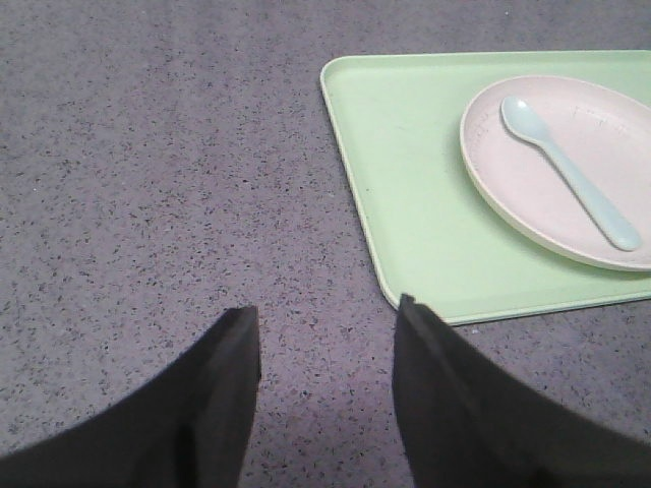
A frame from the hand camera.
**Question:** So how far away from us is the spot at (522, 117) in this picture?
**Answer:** About 41.7 centimetres

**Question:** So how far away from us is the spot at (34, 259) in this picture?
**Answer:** About 30.5 centimetres

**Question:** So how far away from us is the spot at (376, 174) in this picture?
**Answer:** About 37.8 centimetres

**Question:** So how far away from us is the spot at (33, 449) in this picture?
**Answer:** About 6.3 centimetres

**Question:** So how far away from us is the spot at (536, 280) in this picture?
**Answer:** About 33.3 centimetres

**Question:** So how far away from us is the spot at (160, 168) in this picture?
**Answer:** About 36.1 centimetres

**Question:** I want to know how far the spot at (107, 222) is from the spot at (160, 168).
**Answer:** About 5.6 centimetres

